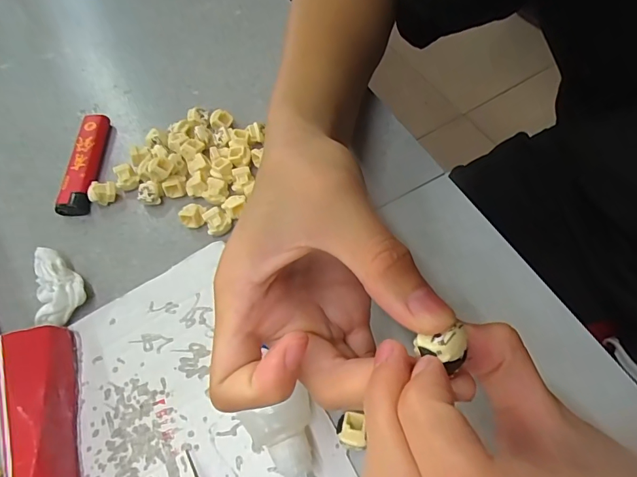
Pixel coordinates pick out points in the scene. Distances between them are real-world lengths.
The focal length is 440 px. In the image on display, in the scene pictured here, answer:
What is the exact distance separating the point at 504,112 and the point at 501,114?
1.0 centimetres

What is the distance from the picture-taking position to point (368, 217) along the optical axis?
0.479ft

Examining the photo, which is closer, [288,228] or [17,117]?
[288,228]

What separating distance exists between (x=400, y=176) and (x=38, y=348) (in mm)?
223

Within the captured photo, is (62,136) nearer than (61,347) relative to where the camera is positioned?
No

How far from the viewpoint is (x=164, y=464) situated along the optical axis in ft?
0.68

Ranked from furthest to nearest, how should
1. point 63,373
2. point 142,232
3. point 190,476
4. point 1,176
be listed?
point 1,176, point 142,232, point 63,373, point 190,476

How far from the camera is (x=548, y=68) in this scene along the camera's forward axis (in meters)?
1.29

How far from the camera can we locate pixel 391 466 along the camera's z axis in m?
0.11

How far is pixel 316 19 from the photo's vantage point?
277 mm

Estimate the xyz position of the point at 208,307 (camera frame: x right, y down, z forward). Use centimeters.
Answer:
(-6.1, 3.8, 24.4)

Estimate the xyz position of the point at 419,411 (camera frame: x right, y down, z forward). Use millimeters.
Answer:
(25, 42, 107)

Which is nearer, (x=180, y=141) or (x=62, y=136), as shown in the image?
(x=180, y=141)

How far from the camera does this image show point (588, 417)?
0.649 ft

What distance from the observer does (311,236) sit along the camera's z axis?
0.16m

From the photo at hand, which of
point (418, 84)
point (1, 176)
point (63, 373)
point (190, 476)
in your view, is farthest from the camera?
point (418, 84)

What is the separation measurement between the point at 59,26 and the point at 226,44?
0.491 ft

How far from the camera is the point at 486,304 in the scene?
0.766 feet

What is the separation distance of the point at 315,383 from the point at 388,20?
261 mm

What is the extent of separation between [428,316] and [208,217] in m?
0.17

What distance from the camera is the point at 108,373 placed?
0.23 meters

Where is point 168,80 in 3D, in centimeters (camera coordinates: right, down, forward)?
(-11.6, -12.2, 34.0)

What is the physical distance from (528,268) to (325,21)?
0.19m
